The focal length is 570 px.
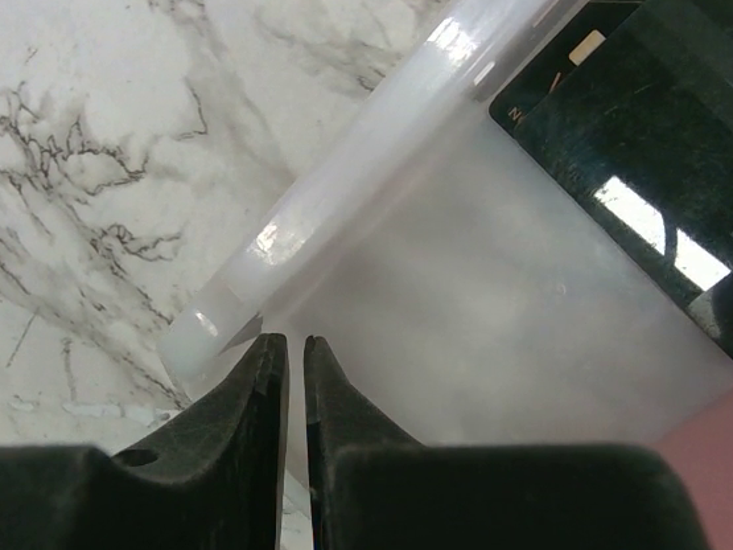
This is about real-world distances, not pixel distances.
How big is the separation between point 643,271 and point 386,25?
96 mm

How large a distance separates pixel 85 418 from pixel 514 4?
20.0 cm

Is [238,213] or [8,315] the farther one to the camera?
[8,315]

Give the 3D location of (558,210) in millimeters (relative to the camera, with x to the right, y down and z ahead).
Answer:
(51, -17, 159)

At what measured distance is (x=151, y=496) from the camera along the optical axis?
0.042m

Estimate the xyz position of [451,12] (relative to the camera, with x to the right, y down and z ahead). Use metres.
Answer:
(0.022, -0.068, 0.151)

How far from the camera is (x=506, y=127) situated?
15.2 cm

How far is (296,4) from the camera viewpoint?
6.34 inches

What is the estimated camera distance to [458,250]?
0.167 metres

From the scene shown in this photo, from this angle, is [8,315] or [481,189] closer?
[481,189]

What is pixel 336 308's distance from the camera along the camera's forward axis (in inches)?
7.04

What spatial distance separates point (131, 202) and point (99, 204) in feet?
0.042

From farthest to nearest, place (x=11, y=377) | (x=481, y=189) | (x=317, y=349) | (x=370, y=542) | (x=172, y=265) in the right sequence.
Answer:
1. (x=11, y=377)
2. (x=172, y=265)
3. (x=481, y=189)
4. (x=317, y=349)
5. (x=370, y=542)

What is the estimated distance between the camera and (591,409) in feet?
0.552

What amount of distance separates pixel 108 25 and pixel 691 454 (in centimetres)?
21.4

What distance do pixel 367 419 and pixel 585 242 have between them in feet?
0.317

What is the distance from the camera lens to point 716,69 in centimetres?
14.0

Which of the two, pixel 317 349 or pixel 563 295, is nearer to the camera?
pixel 317 349

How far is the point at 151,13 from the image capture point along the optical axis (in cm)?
17.0

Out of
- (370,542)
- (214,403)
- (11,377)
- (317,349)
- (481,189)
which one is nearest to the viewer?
(370,542)

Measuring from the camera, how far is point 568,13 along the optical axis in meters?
0.150

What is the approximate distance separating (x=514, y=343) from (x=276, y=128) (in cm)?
9.4

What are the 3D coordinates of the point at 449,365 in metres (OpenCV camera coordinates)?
(0.024, 0.027, 0.175)
